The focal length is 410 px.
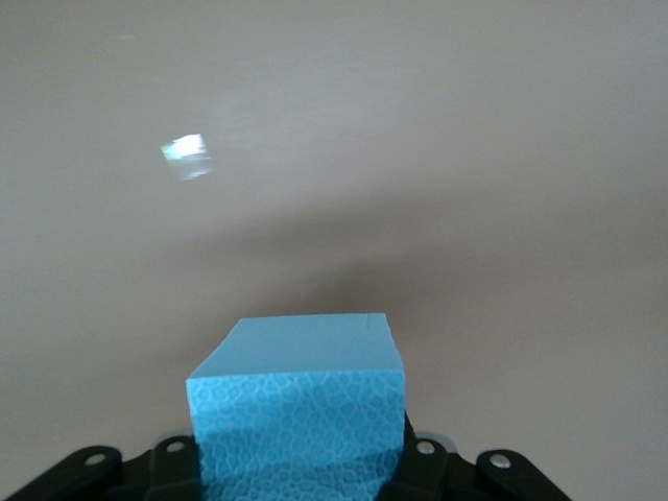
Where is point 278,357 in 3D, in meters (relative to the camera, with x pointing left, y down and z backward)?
(0.019, 0.033, -0.129)

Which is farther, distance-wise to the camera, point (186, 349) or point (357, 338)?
point (186, 349)

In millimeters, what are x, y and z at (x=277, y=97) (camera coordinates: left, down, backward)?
(47, -122, -312)

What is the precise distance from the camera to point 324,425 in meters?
0.12

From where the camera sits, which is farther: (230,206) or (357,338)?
(230,206)

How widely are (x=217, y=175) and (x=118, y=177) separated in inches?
3.06

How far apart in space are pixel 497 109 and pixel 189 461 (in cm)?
32.4

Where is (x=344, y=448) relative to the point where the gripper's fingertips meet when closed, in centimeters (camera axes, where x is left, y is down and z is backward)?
(-1.3, -0.6, 4.7)

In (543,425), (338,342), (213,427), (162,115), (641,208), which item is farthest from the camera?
(543,425)

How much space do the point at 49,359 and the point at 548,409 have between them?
45.8 centimetres

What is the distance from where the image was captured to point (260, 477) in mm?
117

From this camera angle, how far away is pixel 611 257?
357 mm

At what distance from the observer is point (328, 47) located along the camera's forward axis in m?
0.31

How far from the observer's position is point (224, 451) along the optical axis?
115 millimetres

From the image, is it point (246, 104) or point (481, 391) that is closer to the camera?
point (246, 104)

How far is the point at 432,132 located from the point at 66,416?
15.88 inches

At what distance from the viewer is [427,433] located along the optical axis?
0.38m

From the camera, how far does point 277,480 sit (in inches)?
4.60

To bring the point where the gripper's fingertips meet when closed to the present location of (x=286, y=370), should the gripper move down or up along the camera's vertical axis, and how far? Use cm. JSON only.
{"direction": "up", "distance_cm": 2.9}

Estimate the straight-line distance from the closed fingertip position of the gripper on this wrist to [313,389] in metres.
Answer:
0.05

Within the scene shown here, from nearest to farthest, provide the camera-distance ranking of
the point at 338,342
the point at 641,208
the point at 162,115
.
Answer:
the point at 338,342, the point at 162,115, the point at 641,208

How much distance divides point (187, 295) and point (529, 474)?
11.77 inches

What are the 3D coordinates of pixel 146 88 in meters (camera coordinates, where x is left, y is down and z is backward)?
(0.145, -0.127, -0.305)

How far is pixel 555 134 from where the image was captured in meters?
0.33

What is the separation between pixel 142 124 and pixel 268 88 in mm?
102

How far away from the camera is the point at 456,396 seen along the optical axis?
1.238 feet

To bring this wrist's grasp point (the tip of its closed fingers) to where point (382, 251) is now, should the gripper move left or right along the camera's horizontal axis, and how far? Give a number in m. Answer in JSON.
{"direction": "right", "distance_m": 0.049}
